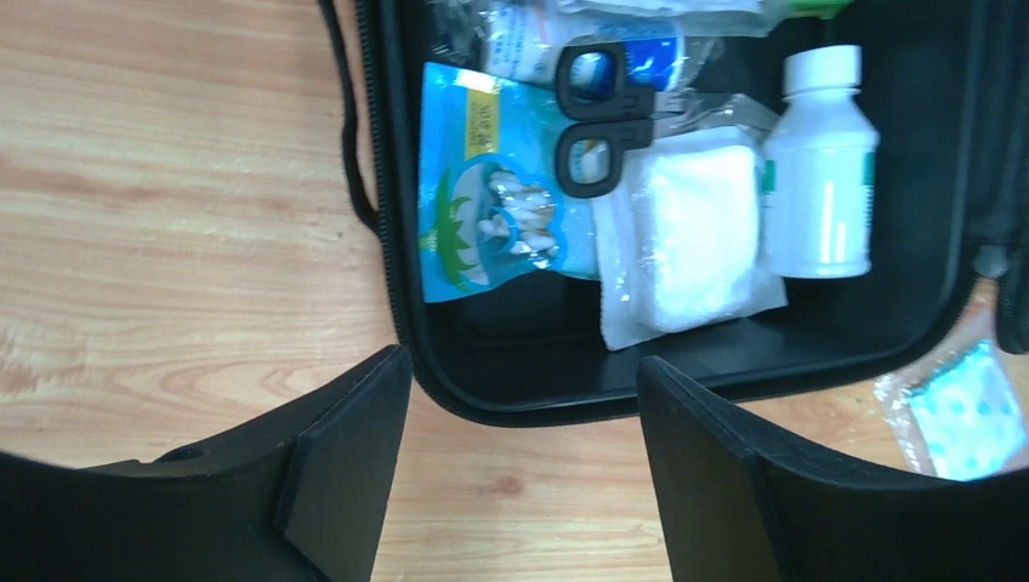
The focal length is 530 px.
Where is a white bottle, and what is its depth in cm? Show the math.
Pixel: (819, 170)
Opposite edges: (820, 47), (820, 278)
Apparent size = 278 - 47 = 231 px
Real size ~ 9.9 cm
Depth = focal length * real size / apparent size = 530 * 9.9 / 231 = 22.7 cm
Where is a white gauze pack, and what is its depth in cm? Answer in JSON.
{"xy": [692, 237], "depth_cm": 23.0}
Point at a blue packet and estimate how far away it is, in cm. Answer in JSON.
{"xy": [492, 182], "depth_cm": 21.2}
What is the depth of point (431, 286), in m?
0.217
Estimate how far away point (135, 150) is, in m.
0.216
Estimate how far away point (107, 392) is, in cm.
23.1
